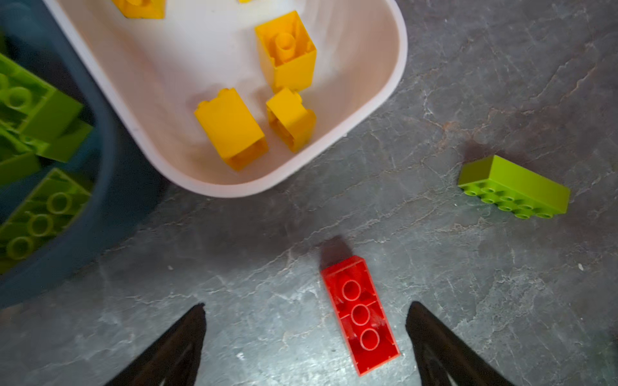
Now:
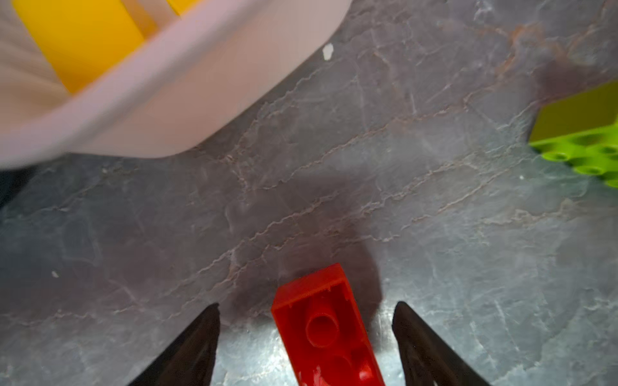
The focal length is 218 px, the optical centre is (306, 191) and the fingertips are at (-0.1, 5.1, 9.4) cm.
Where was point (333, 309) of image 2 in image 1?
[357, 278]
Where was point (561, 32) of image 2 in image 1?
[469, 126]
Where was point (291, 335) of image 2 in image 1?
[334, 293]
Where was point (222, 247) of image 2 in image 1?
[283, 247]
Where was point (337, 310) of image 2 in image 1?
[359, 278]
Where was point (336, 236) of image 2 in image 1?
[352, 239]
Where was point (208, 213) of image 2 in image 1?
[274, 225]
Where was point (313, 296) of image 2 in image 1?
[345, 270]
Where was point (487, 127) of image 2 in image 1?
[435, 176]
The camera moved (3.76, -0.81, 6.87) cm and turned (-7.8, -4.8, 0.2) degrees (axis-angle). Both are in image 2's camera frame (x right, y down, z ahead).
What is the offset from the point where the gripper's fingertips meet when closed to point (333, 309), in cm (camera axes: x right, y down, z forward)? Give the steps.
In image 1: (357, 278)
Lens distortion: small
With the camera's turn undone = (357, 278) rotated by (7.8, 4.8, -0.2) degrees = (374, 247)
Disparity in y = 247 - 309 = -62 px
Pixels from centre = 247 - 191 = 56 px
Depth = (focal length * move down - pixels from centre * move ahead) / disparity = (218 * (-0.81) - 56 * 6.87) / (-62) = (-176.58 - 384.72) / (-62) = -561.3 / (-62) = 9.1 cm
Right of the camera ≈ 1.1 cm
Down from the camera ≈ 4.6 cm
Offset = (right, down, depth) - fingertips = (1.1, 4.6, 9.1) - (-0.1, 5.1, 9.4) = (1.2, -0.5, -0.3) cm
If I closed now, would that point be between the fingertips? yes
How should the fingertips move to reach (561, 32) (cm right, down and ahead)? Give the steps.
In image 1: (469, 126)
Lens distortion: small
With the camera's turn undone = (469, 126) rotated by (7.8, 4.8, -0.2) degrees = (510, 85)
Disparity in y = 85 - 32 = 53 px
Pixels from centre = 85 - 191 = -106 px
Depth = (focal length * move down - pixels from centre * move ahead) / disparity = (218 * (-0.81) - (-106) * 6.87) / 53 = (-176.58 - (-728.22)) / 53 = 551.64 / 53 = 10.4 cm
Right of the camera ≈ 12.2 cm
Down from the camera ≈ -7.1 cm
Offset = (right, down, depth) - fingertips = (12.2, -7.1, 10.4) - (-0.1, 5.1, 9.4) = (12.3, -12.2, 1.0) cm
If I closed now, would that point be between the fingertips? no
